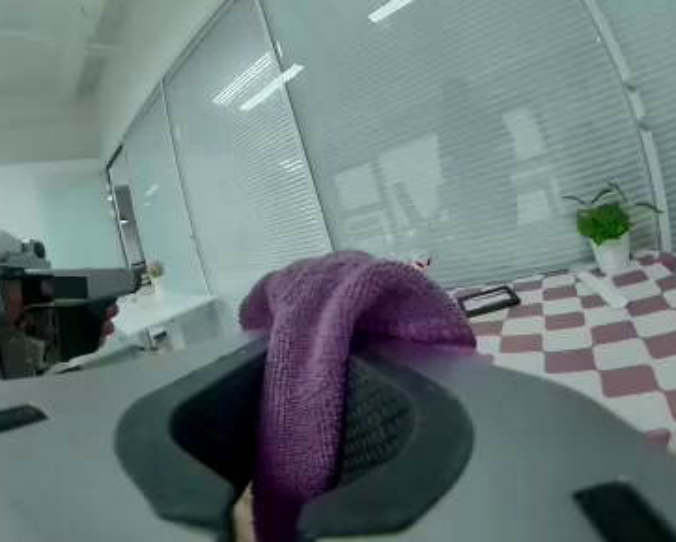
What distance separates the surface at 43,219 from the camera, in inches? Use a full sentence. The z-distance from the camera to the surface at 43,219 is 84.5 in.
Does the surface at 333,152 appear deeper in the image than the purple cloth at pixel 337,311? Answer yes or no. yes
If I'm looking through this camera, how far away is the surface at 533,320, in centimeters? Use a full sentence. The depth of the surface at 533,320 is 60.1 cm.
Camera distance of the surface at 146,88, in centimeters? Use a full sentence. From the viewpoint of this photo, the surface at 146,88 is 157.1 cm away.
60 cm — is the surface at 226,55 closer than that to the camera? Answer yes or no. no
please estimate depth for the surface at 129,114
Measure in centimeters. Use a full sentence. The range from the camera to the surface at 129,114 is 183.1 cm.
